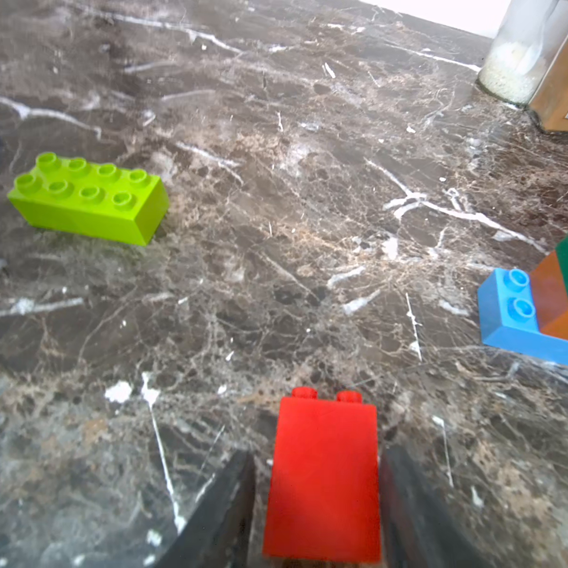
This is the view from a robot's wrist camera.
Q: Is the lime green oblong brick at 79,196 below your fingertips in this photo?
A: no
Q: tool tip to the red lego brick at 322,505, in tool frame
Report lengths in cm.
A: right by 0.0 centimetres, down by 0.5 centimetres and back by 0.8 centimetres
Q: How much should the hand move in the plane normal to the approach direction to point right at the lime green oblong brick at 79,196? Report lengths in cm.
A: left by 11.8 centimetres and up by 5.4 centimetres
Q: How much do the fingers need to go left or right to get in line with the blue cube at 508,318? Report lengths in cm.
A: right by 8.5 centimetres
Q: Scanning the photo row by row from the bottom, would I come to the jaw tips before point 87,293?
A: yes
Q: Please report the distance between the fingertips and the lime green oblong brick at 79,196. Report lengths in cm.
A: 15.9 centimetres
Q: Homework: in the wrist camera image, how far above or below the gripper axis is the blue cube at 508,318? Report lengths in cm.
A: up by 0.9 centimetres
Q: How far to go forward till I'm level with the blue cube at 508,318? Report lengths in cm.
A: 6.2 centimetres
